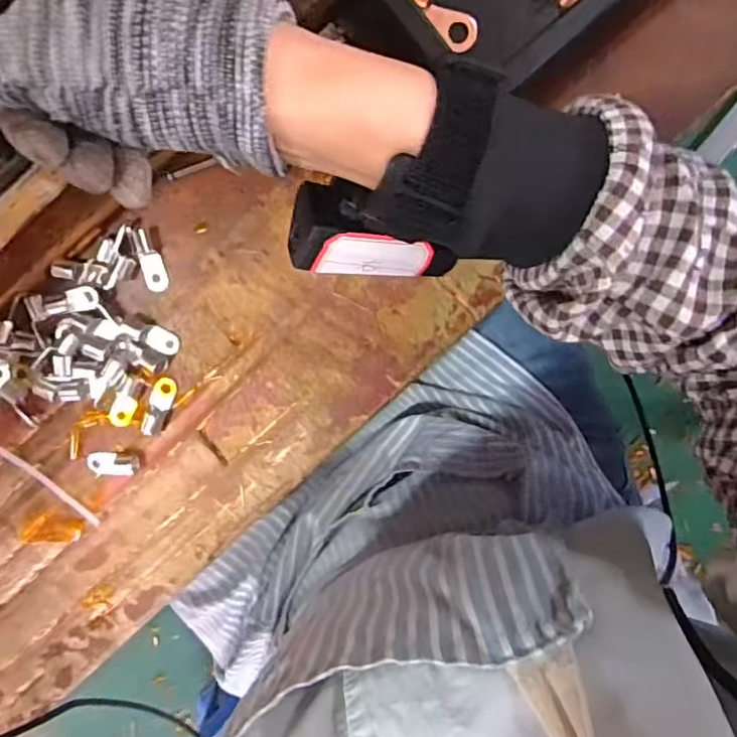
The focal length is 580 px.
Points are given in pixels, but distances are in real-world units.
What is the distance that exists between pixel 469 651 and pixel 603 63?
0.288m

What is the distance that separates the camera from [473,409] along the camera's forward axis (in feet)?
1.612

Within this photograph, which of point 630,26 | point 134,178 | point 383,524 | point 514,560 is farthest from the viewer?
point 383,524

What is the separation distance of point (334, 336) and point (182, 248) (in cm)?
9.7

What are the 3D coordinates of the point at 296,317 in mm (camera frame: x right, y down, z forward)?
(-40, -28, 324)

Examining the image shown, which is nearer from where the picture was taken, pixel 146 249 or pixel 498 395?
pixel 146 249

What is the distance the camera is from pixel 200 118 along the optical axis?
0.163 m

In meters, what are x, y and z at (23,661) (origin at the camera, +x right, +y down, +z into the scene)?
(-0.214, 0.182, 0.360)

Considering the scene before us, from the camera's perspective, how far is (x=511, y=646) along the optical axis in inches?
8.15

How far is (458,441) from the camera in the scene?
458mm

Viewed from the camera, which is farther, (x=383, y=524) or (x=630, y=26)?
(x=383, y=524)

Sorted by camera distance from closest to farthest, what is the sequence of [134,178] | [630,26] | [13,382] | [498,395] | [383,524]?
[134,178], [630,26], [13,382], [383,524], [498,395]

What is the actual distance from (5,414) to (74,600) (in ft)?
0.394

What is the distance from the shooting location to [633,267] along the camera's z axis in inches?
7.82

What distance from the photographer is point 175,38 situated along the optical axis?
0.499 feet

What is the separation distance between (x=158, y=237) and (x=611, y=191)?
0.777ft

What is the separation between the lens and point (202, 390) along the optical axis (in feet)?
1.092

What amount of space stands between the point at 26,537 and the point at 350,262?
267 mm

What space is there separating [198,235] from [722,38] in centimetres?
29.0

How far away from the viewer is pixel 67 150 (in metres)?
0.184

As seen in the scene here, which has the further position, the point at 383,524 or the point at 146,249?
the point at 383,524

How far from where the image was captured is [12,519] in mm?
349

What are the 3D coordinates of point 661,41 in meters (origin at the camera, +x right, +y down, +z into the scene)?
(0.150, -0.167, 0.296)
